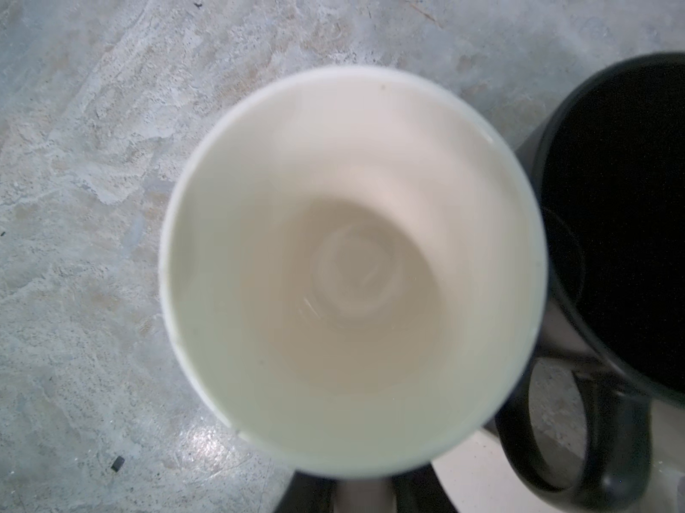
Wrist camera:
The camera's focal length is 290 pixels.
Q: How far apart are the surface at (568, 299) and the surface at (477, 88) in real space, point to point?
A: about 160 millimeters
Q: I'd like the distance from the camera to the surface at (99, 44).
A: about 206 millimeters
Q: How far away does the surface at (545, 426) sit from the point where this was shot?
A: about 142 millimeters
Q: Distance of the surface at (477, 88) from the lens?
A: about 174 millimeters
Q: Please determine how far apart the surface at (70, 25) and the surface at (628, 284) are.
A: about 361 millimeters
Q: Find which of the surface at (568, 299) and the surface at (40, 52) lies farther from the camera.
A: the surface at (40, 52)
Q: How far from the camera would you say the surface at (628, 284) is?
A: about 118 millimeters
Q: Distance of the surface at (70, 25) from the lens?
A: about 210 millimeters
